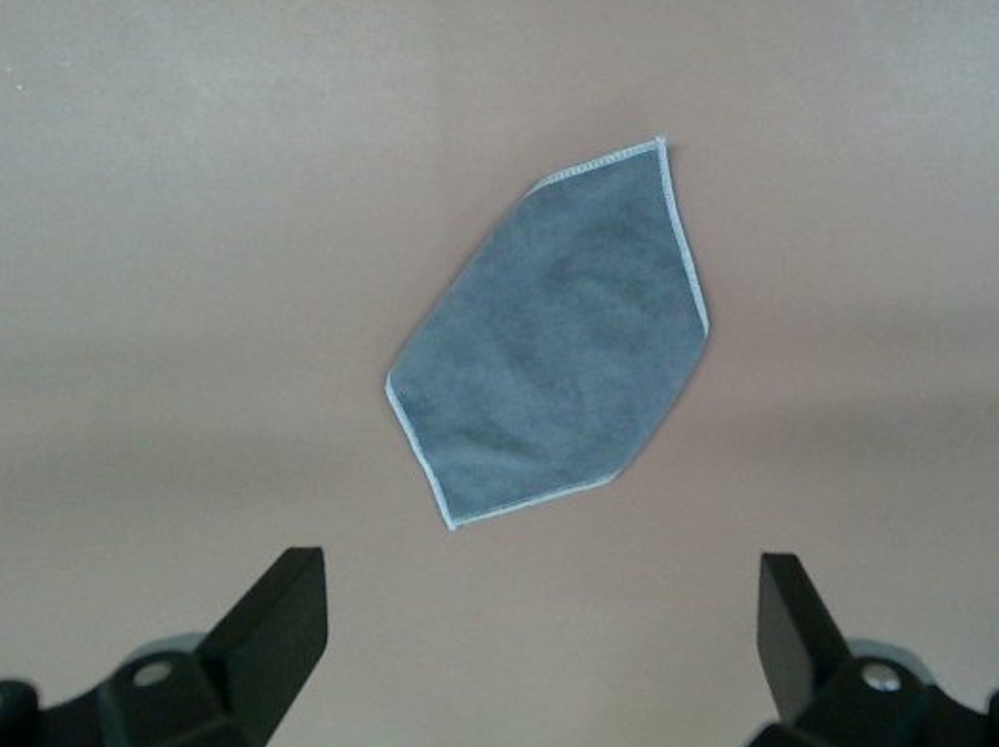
> Is the cloth at column 537, row 381 less than 20 cm from the gripper's fingertips? Return a boolean.
False
